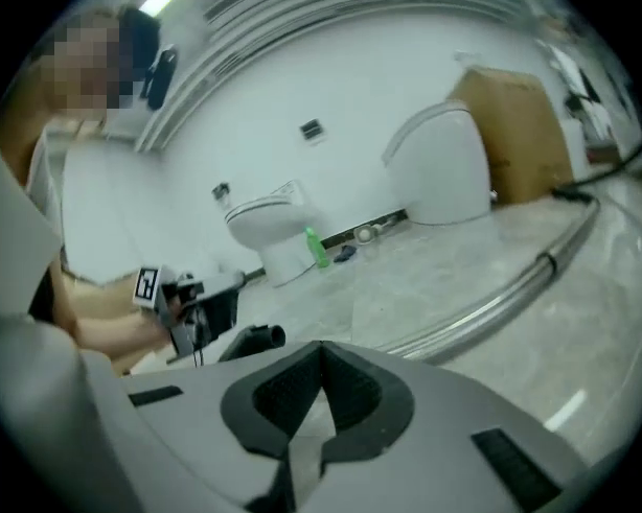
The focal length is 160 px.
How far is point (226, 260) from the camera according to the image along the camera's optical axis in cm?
177.1

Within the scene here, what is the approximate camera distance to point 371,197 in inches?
50.19

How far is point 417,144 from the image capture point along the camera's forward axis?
50.0 cm

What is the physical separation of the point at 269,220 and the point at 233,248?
4.038 ft

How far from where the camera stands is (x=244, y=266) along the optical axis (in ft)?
5.70

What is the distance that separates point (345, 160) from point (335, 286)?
1.19 m

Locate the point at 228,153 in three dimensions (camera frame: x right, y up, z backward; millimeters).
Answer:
(-1018, 1144, -1424)

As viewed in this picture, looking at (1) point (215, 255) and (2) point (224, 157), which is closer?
(2) point (224, 157)

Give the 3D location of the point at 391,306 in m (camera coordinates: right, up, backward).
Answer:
(0.131, -0.093, -0.271)

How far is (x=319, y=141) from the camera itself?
1.23m

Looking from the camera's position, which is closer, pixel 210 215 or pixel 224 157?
pixel 224 157

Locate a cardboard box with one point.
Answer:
(519, 131)

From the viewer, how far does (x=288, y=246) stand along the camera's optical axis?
2.899ft

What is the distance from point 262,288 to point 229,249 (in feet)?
3.46

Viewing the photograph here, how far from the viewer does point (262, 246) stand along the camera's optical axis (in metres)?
0.78

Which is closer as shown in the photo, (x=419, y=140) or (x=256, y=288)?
(x=419, y=140)

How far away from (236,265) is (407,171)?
1873 millimetres

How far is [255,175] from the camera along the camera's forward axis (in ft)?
4.68
